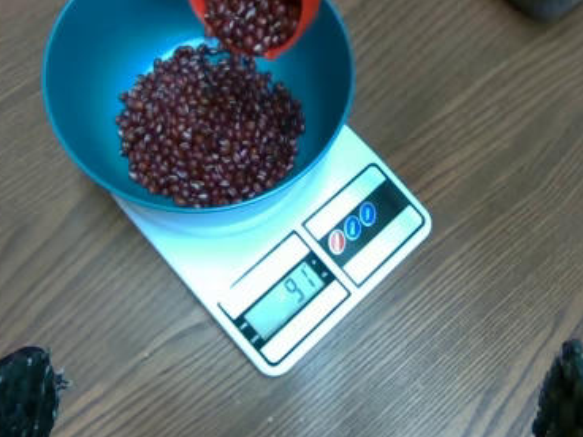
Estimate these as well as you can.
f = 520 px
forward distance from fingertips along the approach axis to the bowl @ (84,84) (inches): 9.0
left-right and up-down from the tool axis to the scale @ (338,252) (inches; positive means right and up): [+0.8, -4.3]
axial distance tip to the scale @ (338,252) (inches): 8.5
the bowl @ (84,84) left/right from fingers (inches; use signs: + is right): -5.2
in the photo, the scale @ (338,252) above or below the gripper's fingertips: above
